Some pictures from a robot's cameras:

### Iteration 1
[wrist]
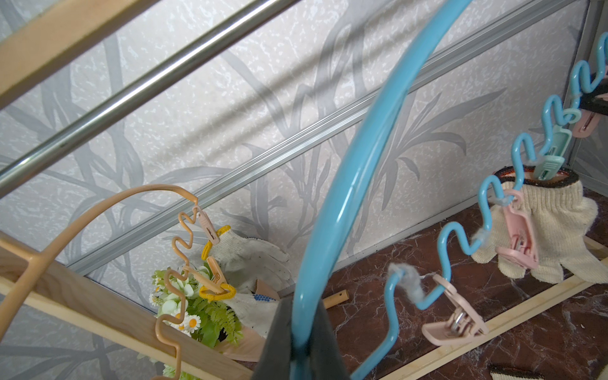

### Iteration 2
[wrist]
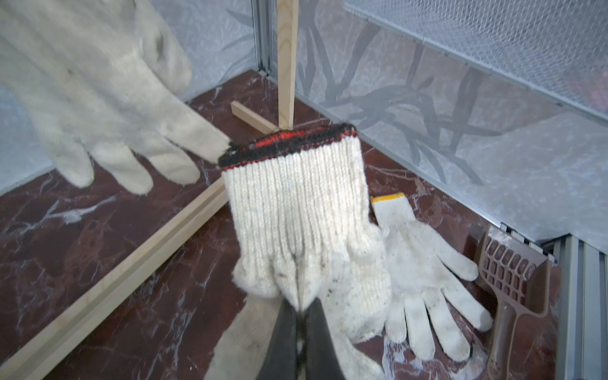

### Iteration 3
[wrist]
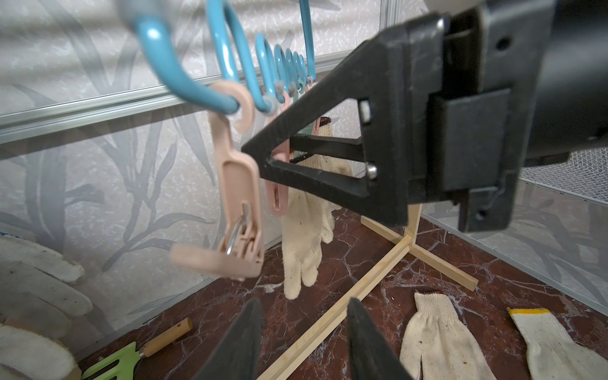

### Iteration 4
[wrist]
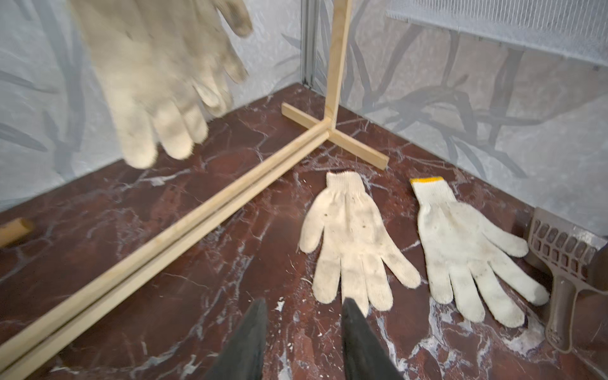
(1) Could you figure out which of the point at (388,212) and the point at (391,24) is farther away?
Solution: the point at (391,24)
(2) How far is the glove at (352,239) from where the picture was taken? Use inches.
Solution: Maybe 12 in.
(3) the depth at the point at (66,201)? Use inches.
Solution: 14 in, roughly.
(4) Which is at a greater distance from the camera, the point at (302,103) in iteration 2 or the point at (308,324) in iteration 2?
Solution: I think the point at (302,103) in iteration 2.
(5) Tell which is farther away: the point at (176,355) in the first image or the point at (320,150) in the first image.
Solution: The point at (320,150) in the first image sits farther back.
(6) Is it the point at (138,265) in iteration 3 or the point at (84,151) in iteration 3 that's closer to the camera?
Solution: It's the point at (84,151) in iteration 3.
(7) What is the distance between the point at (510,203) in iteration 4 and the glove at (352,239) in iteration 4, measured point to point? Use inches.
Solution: ~12 in
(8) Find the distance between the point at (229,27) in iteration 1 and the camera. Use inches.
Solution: Roughly 4 in.
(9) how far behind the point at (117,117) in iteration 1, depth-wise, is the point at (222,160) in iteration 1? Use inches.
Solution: It's 13 in farther away.
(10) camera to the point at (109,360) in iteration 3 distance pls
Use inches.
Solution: Roughly 15 in from the viewpoint.
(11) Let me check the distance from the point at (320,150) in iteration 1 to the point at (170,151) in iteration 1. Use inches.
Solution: Straight line: 12 in.
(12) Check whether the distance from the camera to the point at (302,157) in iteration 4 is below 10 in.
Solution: no
